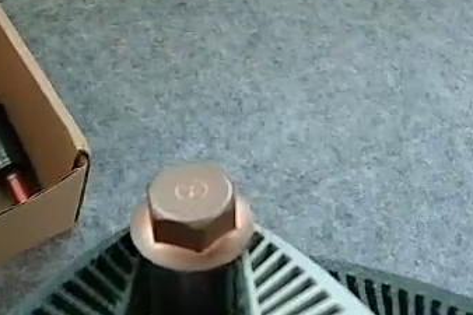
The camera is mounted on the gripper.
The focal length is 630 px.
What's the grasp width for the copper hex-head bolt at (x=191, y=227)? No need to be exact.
2 cm
